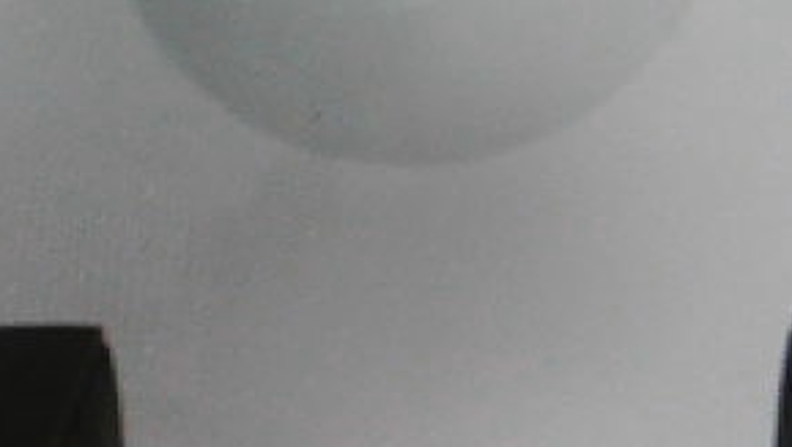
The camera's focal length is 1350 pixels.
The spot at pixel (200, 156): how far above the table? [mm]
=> Relative to the table, the height of the spot at pixel (200, 156) is 0 mm.
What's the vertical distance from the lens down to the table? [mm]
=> The camera is 282 mm above the table.
